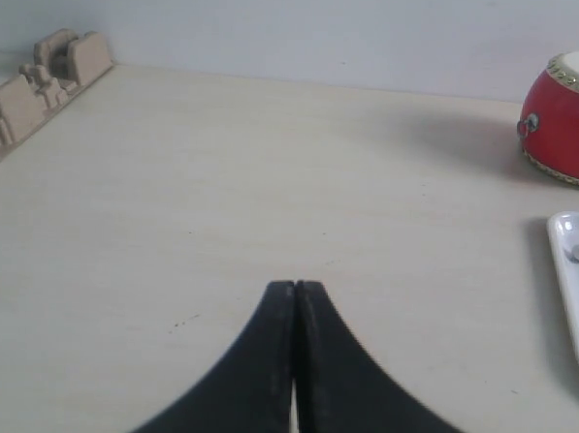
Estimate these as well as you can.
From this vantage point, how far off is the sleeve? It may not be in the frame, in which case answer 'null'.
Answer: null
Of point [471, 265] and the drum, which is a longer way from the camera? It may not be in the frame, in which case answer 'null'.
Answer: The drum
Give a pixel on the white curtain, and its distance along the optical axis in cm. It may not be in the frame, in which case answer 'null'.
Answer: null
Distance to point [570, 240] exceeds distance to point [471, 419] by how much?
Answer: 12.7 cm
